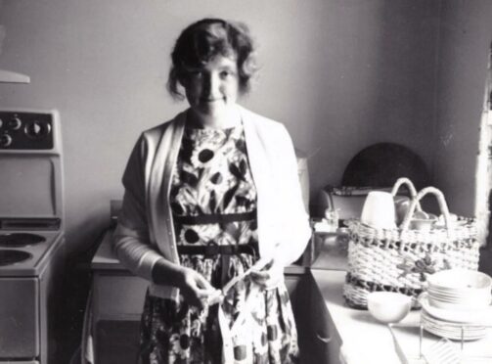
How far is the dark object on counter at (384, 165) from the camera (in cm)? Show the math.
Opposite edges: (342, 176), (429, 177)
Real size ≈ 33.7 cm
Size in pixels = √((429 − 342)² + (177 − 176)²) = 87 px
Focal length ≈ 630 px
Distance = focal length × real size / size in pixels = 630 × 33.7 / 87 = 244.0 cm
